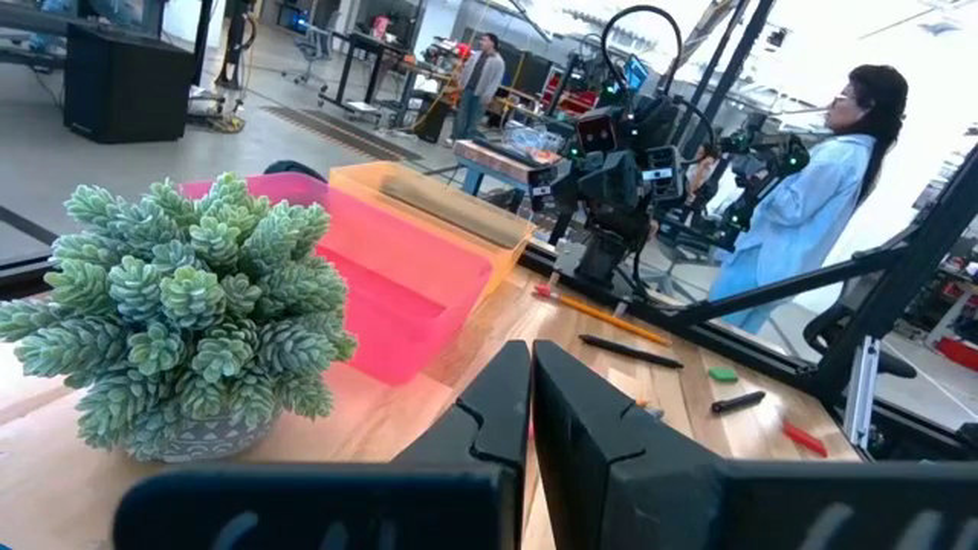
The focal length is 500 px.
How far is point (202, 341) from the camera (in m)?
0.196
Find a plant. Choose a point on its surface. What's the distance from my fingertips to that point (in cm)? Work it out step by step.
Where the fingertips would meet: pixel (538, 366), depth ≈ 11.0 cm
Plant: pixel (188, 321), depth ≈ 19.4 cm
Forward = object depth - fingertip depth = 19.4 - 11.0 = 8.4 cm
Right of the fingertips ≈ -13.0 cm
Down from the fingertips ≈ -0.2 cm
Straight-line distance = sqrt(forward^2 + right^2 + down^2) = sqrt(8.4^2 + (-13.0)^2 + (-0.2)^2) = 15.5 cm
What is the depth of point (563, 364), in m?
0.091
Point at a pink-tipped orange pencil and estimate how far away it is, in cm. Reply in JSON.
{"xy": [544, 291], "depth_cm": 68.5}
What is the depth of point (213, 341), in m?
0.197
